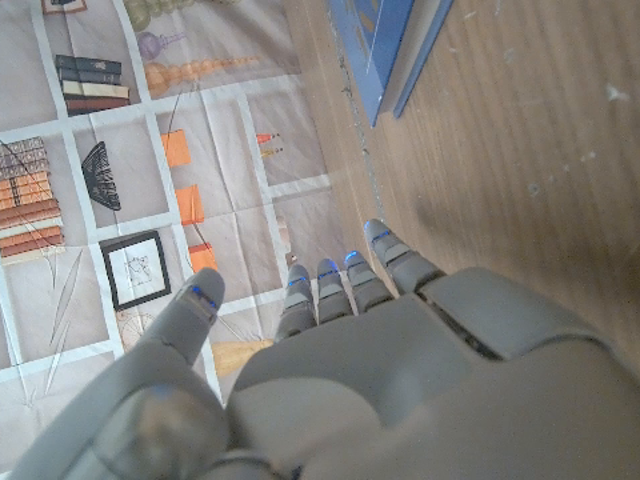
From the camera, how far is the surface at [271, 48]?
0.554 m
How far off is the surface at [416, 67] from whoever took this picture?
0.163 m
The surface at [620, 51] is how far from the notebook located at [371, 54]?
0.119 m
Which of the surface at [620, 51] and the notebook located at [371, 54] is at the greater distance from the camera?
the notebook located at [371, 54]
I need the actual distance from the surface at [271, 148] to the surface at [488, 214], not the on-screen one.
0.464 m
What's the distance to the surface at [488, 214] from the camera position?
0.140 m
